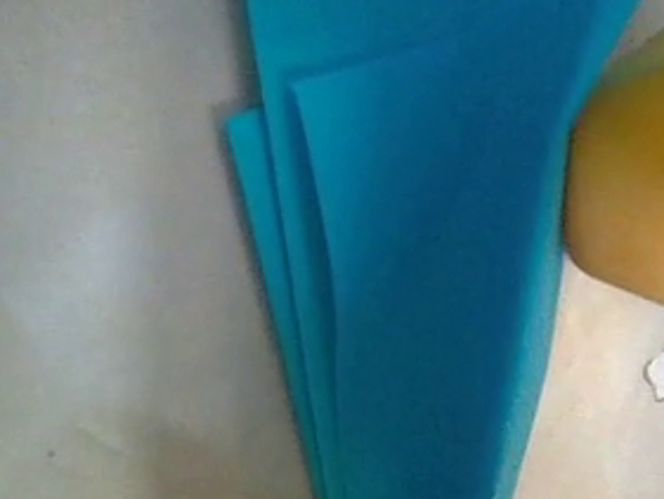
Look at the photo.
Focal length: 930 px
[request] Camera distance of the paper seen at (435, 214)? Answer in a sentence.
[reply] Relative to the camera, the paper seen at (435, 214) sits at a depth of 76 millimetres.
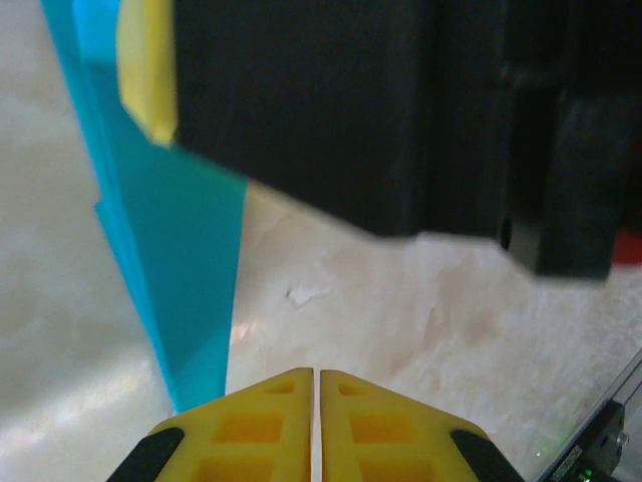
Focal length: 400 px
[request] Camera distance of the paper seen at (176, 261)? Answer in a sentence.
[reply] Relative to the camera, the paper seen at (176, 261) sits at a depth of 110 millimetres.
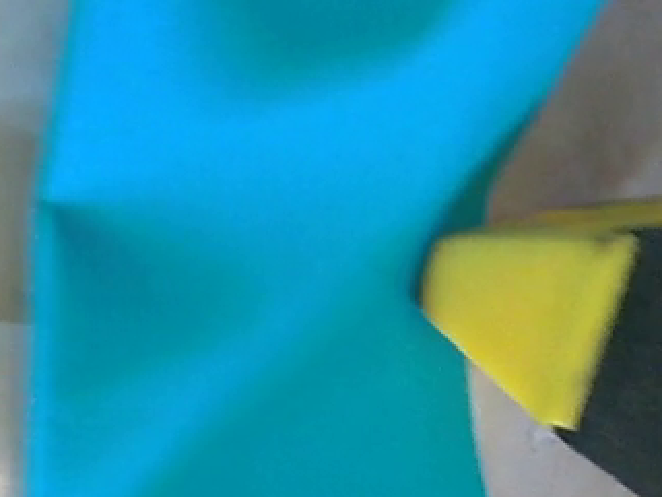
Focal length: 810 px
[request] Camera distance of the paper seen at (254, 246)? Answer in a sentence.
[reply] Relative to the camera, the paper seen at (254, 246) sits at a depth of 123 millimetres.
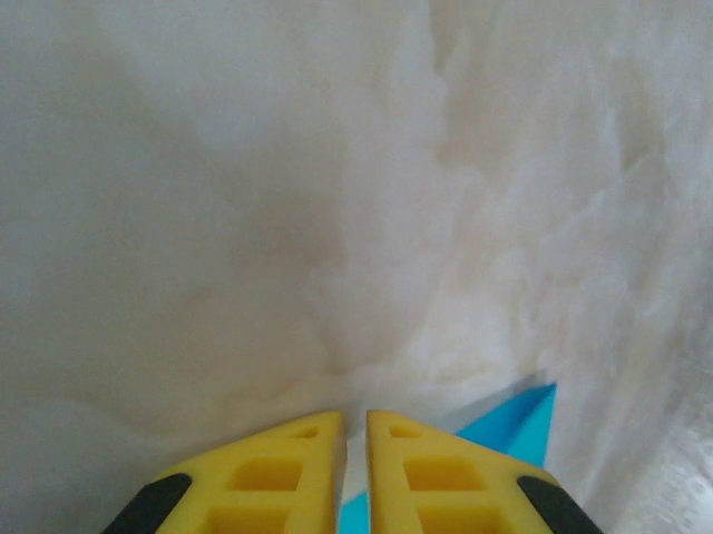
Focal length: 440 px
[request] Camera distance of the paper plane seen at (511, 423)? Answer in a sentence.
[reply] Relative to the camera, the paper plane seen at (511, 423) sits at a depth of 129 millimetres.
